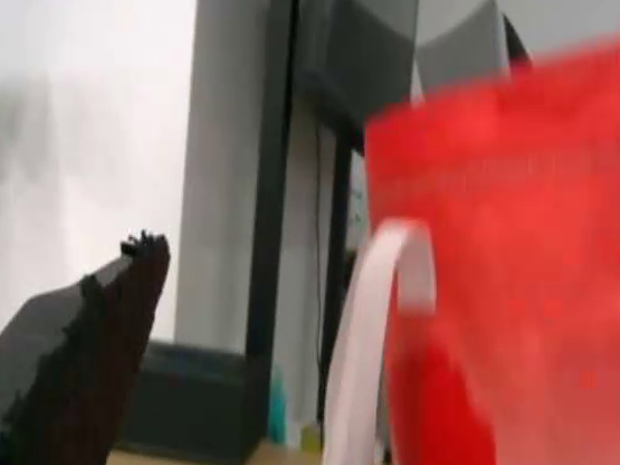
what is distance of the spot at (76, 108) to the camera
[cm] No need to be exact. roughly 93 cm
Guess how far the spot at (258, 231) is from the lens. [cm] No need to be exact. roughly 96 cm
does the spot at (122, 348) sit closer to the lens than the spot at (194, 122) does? yes
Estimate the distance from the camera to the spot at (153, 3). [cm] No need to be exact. roughly 89 cm
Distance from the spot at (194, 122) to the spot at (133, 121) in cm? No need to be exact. roughly 10 cm
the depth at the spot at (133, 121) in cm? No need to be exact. roughly 90 cm
